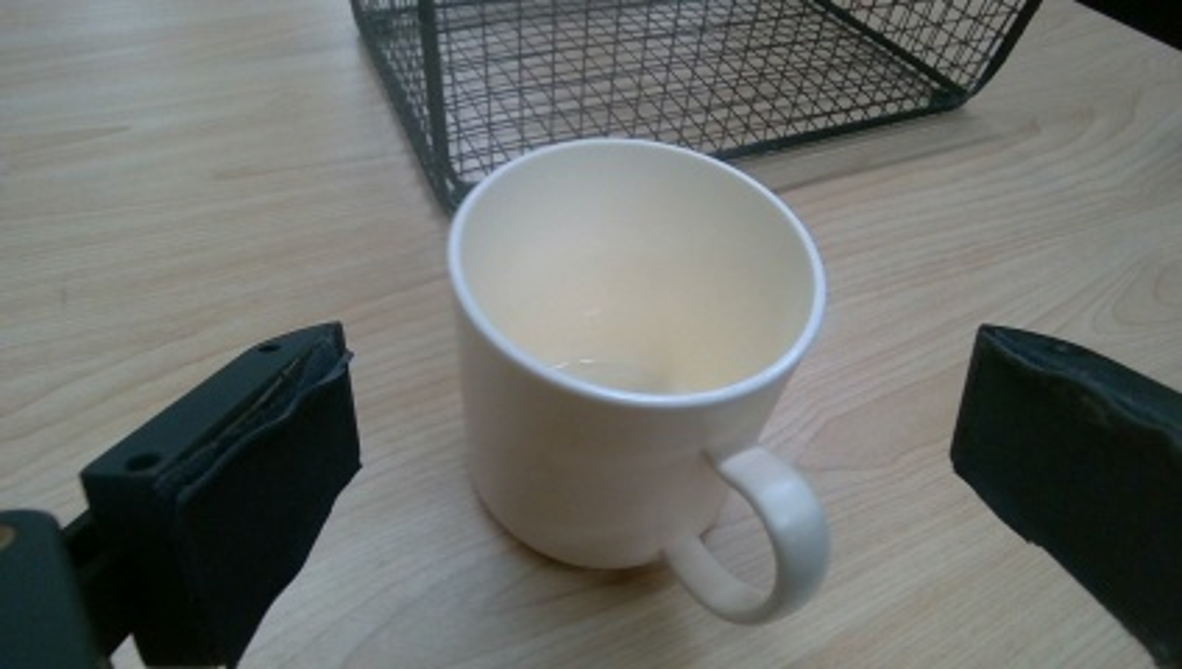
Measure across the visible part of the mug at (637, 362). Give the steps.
Real span ~ 11.8 cm
Edge pixels: (635, 140), (640, 563)
Span in the image = sqrt((640 - 635)**2 + (563 - 140)**2) = 423 px
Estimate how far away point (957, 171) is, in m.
0.326
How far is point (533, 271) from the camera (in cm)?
18.2
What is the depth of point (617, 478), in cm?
13.6
